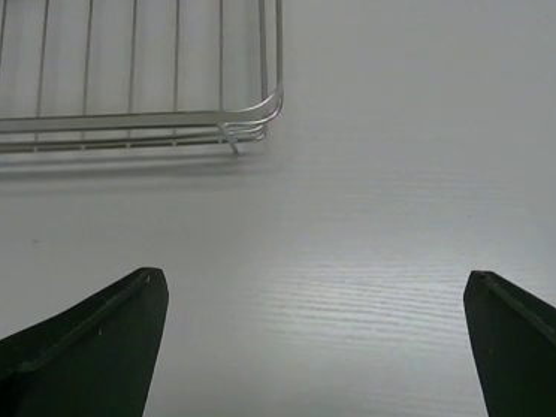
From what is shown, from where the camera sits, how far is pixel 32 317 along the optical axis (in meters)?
0.387

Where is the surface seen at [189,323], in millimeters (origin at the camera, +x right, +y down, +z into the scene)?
(-56, 73, 381)

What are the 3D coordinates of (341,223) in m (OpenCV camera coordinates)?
(0.043, 0.010, 0.391)

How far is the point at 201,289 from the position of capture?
386 millimetres

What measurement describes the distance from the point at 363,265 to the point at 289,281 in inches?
1.97

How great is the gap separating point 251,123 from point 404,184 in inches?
4.76

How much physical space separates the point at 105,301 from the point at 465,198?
0.316 meters

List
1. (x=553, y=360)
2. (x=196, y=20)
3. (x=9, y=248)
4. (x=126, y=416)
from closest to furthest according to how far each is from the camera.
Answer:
(x=553, y=360) < (x=126, y=416) < (x=9, y=248) < (x=196, y=20)

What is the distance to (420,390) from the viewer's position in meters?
0.365

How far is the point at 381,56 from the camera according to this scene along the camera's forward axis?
16.50 inches

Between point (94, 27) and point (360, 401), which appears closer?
point (360, 401)

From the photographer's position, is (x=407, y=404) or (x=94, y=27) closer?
(x=407, y=404)

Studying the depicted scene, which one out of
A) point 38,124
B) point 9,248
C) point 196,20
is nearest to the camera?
point 38,124

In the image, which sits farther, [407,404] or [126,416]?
[407,404]

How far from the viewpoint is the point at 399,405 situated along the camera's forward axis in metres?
0.364

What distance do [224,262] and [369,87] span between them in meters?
0.159

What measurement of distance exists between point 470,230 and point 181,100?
0.218 meters

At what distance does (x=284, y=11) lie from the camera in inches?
16.99

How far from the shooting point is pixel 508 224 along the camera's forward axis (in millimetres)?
385

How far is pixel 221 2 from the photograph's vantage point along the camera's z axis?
43.5 cm

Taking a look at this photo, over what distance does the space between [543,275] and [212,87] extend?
26.0 cm

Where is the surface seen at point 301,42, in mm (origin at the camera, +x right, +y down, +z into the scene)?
(17, -120, 425)

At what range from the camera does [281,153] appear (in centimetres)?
40.5
